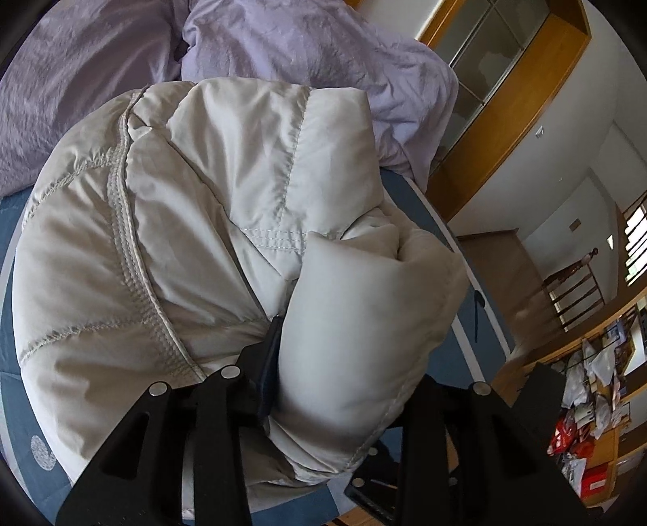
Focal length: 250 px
How far do you reckon pixel [481, 390] is from pixel [208, 321]?
(1) 26.9 cm (2) 6.4 cm (3) 13.1 cm
3
How far do you reckon pixel [504, 246] is from pixel [280, 60]?
(1) 67.8 cm (2) 145.0 cm (3) 662.4 cm (4) 309.9 cm
4
How far do you reckon pixel [478, 132] is from pixel [428, 98]?
(1) 147.2 cm (2) 43.7 cm (3) 65.5 cm (4) 98.2 cm
4
Give me the depth of pixel [428, 98].
(1) 83.6 cm (2) 19.5 cm (3) 173.0 cm (4) 40.4 cm
4
